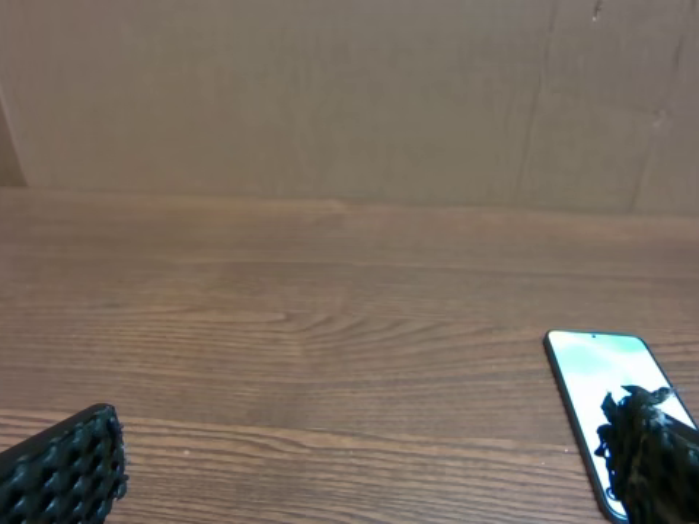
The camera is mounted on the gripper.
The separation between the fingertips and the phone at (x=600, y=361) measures 12 in.
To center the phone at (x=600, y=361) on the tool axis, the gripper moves 7 in to the right and 6 in down.
